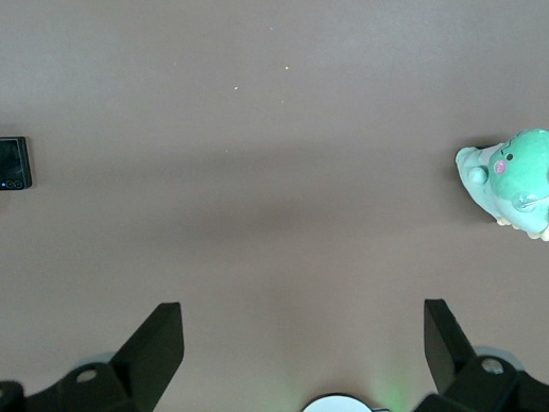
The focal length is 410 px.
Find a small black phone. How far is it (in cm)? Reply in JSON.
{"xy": [7, 154], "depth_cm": 62.9}
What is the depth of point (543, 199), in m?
0.460
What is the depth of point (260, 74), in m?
0.615
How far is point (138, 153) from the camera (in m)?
0.641
